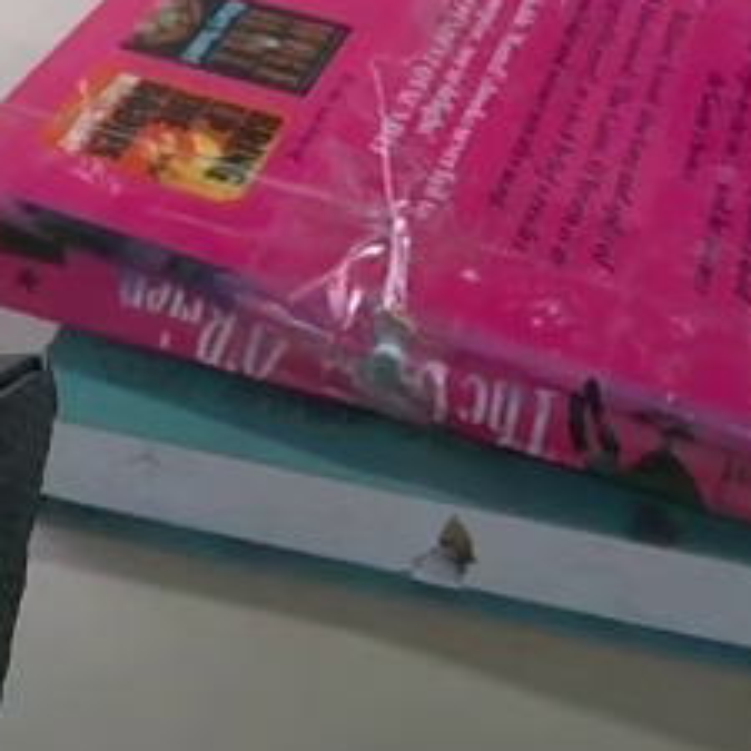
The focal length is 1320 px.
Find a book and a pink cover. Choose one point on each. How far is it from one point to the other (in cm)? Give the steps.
Book: at (168, 442), depth ≈ 24.5 cm
Pink cover: at (542, 198), depth ≈ 26.1 cm
Gap in the image plane ≈ 8.5 cm
Depth gap = 26.1 - 24.5 = 1.6 cm
Distance = sqrt(gap in the image plane^2 + depth gap^2) = sqrt(8.5^2 + 1.6^2) = 8.6 cm
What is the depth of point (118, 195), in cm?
24.9
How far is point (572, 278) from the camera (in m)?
0.245
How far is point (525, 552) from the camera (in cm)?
24.3
